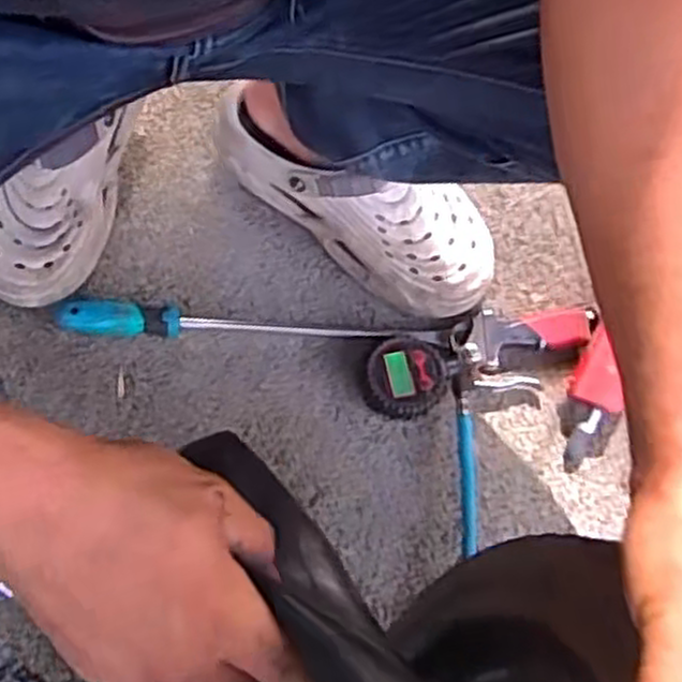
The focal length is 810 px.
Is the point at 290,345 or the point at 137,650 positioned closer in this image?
the point at 137,650

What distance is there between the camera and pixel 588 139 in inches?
13.09

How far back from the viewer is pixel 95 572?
28.1 centimetres

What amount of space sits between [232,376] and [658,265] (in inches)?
17.66

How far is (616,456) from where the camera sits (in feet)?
2.422

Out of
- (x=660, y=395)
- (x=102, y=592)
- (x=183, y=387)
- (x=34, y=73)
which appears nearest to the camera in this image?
(x=102, y=592)

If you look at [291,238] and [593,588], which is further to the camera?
[291,238]

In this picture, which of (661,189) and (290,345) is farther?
(290,345)

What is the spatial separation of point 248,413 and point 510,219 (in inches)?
12.39

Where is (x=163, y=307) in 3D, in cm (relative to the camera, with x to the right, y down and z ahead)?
(-15.7, -3.0, 69.6)

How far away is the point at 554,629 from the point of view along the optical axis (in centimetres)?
40.9

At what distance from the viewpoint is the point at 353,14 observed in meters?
0.440

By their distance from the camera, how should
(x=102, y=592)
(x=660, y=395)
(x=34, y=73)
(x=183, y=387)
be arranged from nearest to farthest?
1. (x=102, y=592)
2. (x=660, y=395)
3. (x=34, y=73)
4. (x=183, y=387)

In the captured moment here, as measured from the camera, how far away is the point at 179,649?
292 millimetres

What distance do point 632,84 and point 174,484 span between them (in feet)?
0.749

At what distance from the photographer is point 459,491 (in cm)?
70.3

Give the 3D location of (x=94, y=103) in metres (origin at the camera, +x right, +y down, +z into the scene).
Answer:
(-0.140, -0.135, 0.444)

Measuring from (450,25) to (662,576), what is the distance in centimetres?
28.4

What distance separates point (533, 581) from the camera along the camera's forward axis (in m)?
0.429

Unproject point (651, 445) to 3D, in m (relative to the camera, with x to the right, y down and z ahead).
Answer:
(0.113, 0.038, 0.317)

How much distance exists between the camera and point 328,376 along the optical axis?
0.719 meters

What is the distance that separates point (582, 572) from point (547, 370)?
33.5 centimetres

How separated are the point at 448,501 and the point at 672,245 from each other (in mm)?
423
